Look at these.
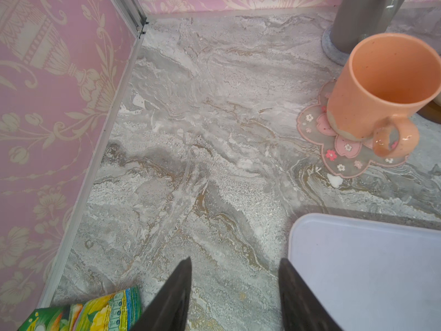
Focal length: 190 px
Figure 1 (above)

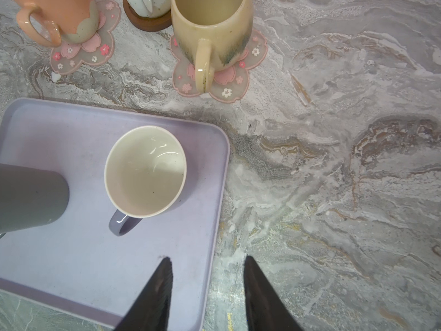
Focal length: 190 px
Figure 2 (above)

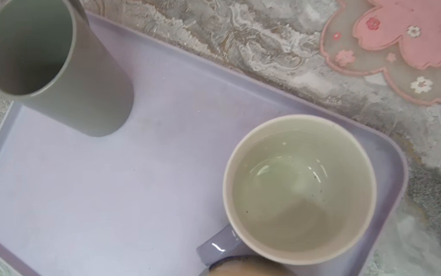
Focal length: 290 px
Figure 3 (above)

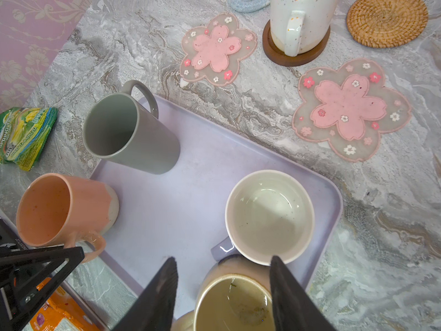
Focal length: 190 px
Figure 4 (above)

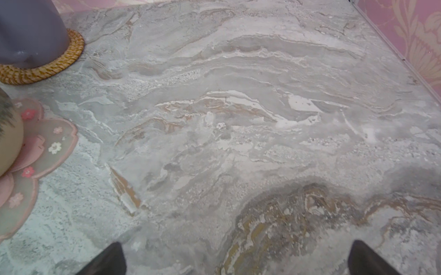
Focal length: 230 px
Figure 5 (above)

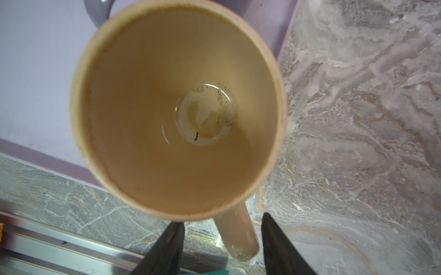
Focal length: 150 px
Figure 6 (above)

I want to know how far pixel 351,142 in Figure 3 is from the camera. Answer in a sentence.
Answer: The estimated depth of pixel 351,142 in Figure 3 from the camera is 0.192 metres.
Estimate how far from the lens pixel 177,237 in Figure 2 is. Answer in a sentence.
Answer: The distance from the camera to pixel 177,237 in Figure 2 comes out to 0.254 metres.
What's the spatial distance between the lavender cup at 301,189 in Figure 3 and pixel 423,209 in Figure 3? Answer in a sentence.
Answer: distance from the lavender cup at 301,189 in Figure 3 to pixel 423,209 in Figure 3 is roughly 0.094 metres
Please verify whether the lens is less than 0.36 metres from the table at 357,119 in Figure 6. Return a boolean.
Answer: true
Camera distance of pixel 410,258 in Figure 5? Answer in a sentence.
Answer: The distance from the camera to pixel 410,258 in Figure 5 comes out to 0.158 metres.
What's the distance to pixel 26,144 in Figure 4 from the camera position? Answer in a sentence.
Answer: As far as I can tell, pixel 26,144 in Figure 4 is 0.383 metres from the camera.
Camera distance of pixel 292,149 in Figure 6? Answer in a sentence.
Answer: Relative to the camera, pixel 292,149 in Figure 6 sits at a depth of 0.155 metres.
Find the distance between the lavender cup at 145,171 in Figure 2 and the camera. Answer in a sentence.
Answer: In camera coordinates, the lavender cup at 145,171 in Figure 2 has a depth of 0.251 metres.
